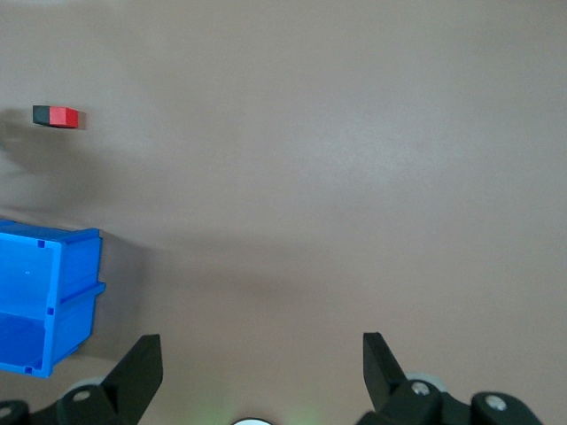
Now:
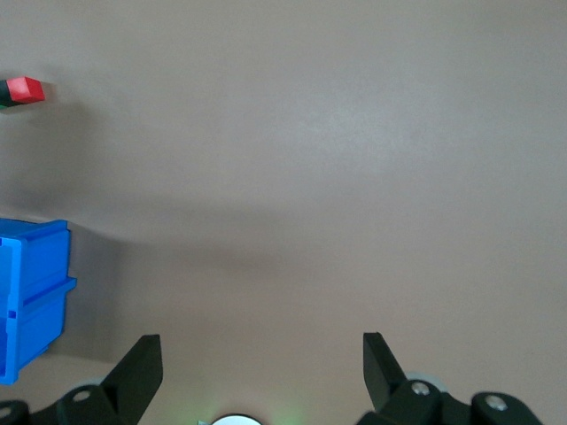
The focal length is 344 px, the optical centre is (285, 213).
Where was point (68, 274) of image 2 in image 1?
[98, 279]
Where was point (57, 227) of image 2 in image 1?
[90, 234]
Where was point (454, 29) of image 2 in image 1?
[454, 49]
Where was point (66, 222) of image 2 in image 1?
[98, 230]
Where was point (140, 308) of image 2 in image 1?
[163, 312]
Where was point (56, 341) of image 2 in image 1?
[84, 343]
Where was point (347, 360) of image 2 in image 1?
[361, 365]
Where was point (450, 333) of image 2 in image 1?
[462, 339]
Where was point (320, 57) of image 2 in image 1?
[330, 77]
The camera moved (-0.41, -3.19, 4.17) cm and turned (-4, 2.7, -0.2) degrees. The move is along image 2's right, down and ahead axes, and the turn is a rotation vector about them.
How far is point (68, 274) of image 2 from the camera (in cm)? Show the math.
Same point in image 1: (98, 279)
Lens distortion: small
With the camera's turn undone = (98, 279) rotated by (4, -2.7, 0.2) degrees = (78, 255)
Parallax in y = 255 - 274 = -19 px
Pixels from centre = 255 - 213 = 42 px
Depth = (focal length * move down - pixels from centre * move ahead) / parallax = (344 * (-3.19) - 42 * 4.17) / (-19) = (-1097.36 - 175.14) / (-19) = -1272.5 / (-19) = 67.0 cm
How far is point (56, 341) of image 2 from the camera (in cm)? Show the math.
Same point in image 1: (84, 343)
Lens distortion: small
With the camera's turn undone = (84, 343) rotated by (4, -2.7, 0.2) degrees = (66, 319)
Parallax in y = 319 - 341 = -22 px
Pixels from centre = 319 - 213 = 106 px
Depth = (focal length * move down - pixels from centre * move ahead) / parallax = (344 * (-3.19) - 106 * 4.17) / (-22) = (-1097.36 - 442.02) / (-22) = -1539.38 / (-22) = 70.0 cm
